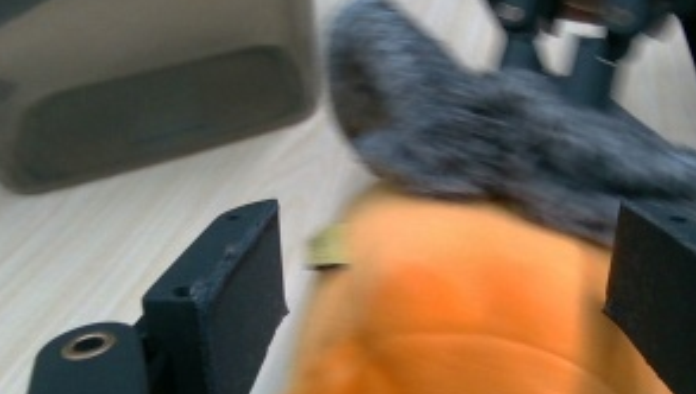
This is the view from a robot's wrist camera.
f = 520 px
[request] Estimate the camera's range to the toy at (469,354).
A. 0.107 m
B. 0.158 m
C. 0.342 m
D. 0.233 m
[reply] A
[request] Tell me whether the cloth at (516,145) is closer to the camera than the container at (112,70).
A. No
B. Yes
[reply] B
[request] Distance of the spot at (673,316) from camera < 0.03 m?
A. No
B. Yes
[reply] A
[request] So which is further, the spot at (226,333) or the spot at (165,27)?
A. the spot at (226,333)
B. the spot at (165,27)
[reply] B
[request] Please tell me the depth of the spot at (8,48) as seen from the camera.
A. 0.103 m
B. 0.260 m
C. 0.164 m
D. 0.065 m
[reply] B
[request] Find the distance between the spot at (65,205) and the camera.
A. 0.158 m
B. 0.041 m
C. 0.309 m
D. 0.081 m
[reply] C
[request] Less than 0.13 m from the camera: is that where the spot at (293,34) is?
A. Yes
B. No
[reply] B
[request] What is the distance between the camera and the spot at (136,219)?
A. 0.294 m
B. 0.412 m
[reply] A
